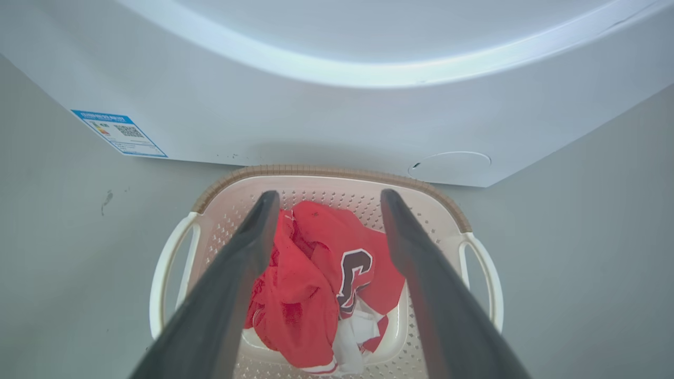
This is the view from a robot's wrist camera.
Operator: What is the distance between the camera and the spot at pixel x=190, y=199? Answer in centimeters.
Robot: about 40.0 centimeters
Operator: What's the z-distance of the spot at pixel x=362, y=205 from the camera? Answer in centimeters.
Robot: about 34.5 centimeters
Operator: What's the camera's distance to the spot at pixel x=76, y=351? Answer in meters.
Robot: about 0.314 meters
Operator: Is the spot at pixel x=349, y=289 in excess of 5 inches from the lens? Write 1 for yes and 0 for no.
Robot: 1
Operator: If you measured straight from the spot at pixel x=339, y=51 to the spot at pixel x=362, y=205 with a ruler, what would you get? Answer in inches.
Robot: about 7.5 inches
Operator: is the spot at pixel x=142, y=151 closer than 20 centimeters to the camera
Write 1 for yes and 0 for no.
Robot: 0
